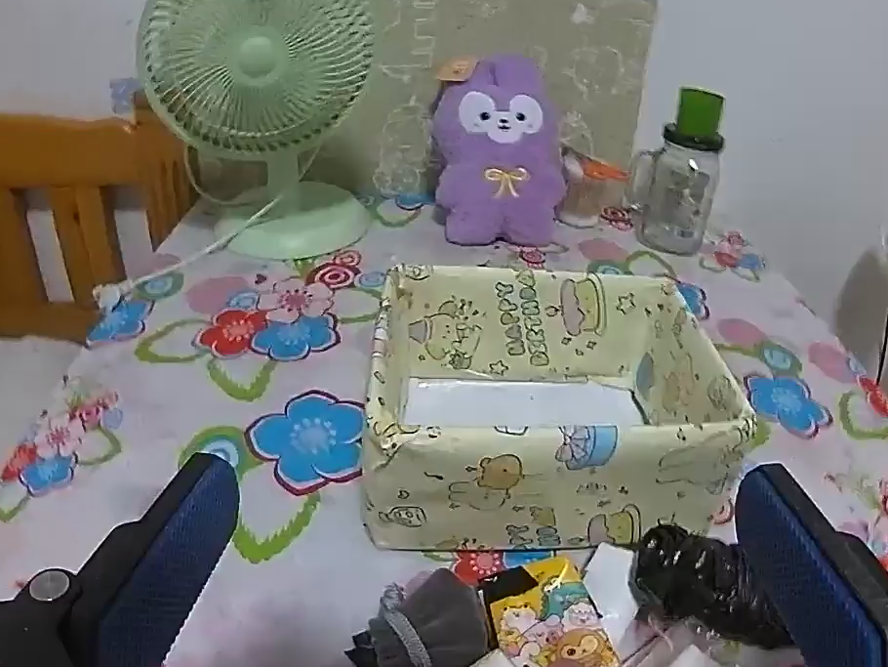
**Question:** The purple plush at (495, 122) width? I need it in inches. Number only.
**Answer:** 5.0

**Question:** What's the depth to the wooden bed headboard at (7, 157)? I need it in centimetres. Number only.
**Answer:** 61.7

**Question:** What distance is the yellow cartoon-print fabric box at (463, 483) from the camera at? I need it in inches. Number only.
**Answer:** 10.5

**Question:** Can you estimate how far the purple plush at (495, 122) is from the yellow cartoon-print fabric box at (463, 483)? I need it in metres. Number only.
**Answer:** 0.443

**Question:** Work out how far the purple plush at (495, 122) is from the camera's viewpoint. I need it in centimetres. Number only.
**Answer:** 62.1

